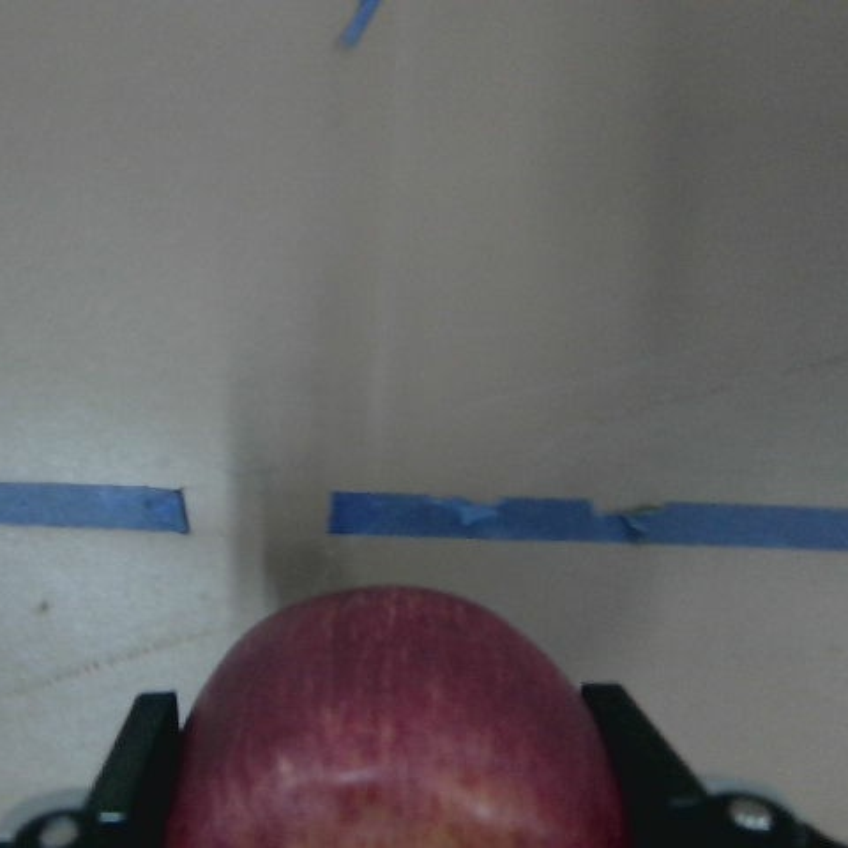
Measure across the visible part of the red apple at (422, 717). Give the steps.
True span: about 6.5 cm
Endpoints: (189, 717), (590, 717)
Span in pixels = 590 - 189 = 401 px
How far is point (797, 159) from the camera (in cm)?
17.6
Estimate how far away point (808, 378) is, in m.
0.183
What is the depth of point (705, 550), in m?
0.188
